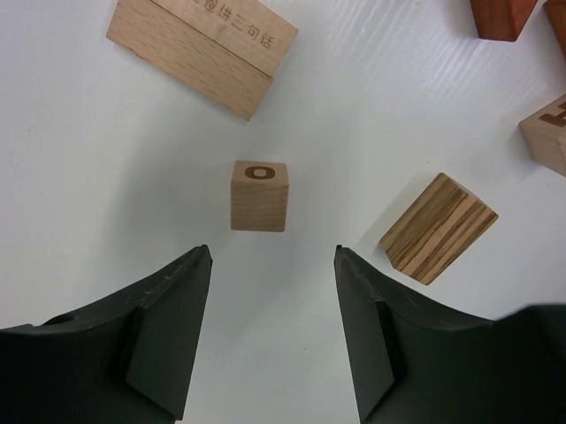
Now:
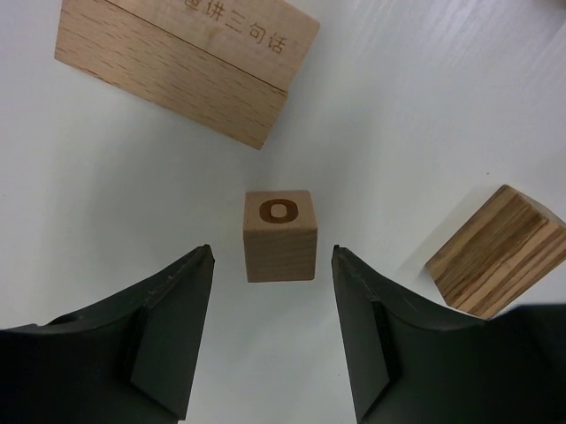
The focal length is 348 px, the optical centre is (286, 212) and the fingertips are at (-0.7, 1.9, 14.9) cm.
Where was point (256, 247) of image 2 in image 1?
[239, 197]
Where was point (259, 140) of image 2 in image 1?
[249, 112]
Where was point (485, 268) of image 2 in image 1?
[422, 234]
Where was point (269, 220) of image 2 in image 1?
[251, 177]
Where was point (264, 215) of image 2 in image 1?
[248, 173]
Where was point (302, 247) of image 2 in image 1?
[276, 201]
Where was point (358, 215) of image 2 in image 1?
[328, 190]
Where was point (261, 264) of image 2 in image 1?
[242, 213]
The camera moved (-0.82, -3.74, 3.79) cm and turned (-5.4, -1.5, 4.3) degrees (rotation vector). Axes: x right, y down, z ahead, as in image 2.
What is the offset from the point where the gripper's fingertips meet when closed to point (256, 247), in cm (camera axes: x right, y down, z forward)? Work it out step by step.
Match in image 1: (239, 197)
Lens distortion: small
Without the rotation = (239, 197) rotated by (5.4, 1.5, -4.3) degrees = (246, 167)
Disparity in y = 167 - 247 = -80 px
Pixels from centre = 167 - 212 = -45 px
Depth = (focal length * move down - pixels from centre * move ahead) / disparity = (348 * (-3.74) - (-45) * 3.79) / (-80) = (-1301.52 - (-170.55)) / (-80) = -1130.97 / (-80) = 14.1 cm
Right of the camera = (x - centre x) * depth / focal length = (256 - 286) * 14.1 / 348 = -1.2 cm
Down from the camera = (y - centre y) * depth / focal length = (247 - 212) * 14.1 / 348 = 1.4 cm
From the fingertips = (right, down, depth) - fingertips = (-1.2, 1.4, 14.1) - (-0.7, 1.9, 14.9) = (-0.5, -0.5, -0.8) cm
Would the fingertips close on that exact spot? yes
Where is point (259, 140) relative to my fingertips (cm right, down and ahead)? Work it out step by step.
Match in image 1: (249, 112)
Lens distortion: small
Without the rotation = (249, 112) rotated by (5.4, 1.5, -4.3) degrees = (248, 79)
Disparity in y = 79 - 140 = -61 px
Pixels from centre = 79 - 212 = -133 px
Depth = (focal length * move down - pixels from centre * move ahead) / disparity = (348 * (-3.74) - (-133) * 3.79) / (-61) = (-1301.52 - (-504.07)) / (-61) = -797.45 / (-61) = 13.1 cm
Right of the camera = (x - centre x) * depth / focal length = (259 - 286) * 13.1 / 348 = -1.0 cm
Down from the camera = (y - centre y) * depth / focal length = (140 - 212) * 13.1 / 348 = -2.7 cm
From the fingertips = (right, down, depth) - fingertips = (-1.0, -2.7, 13.1) - (-0.7, 1.9, 14.9) = (-0.3, -4.6, -1.8) cm
Would the fingertips close on that exact spot? no
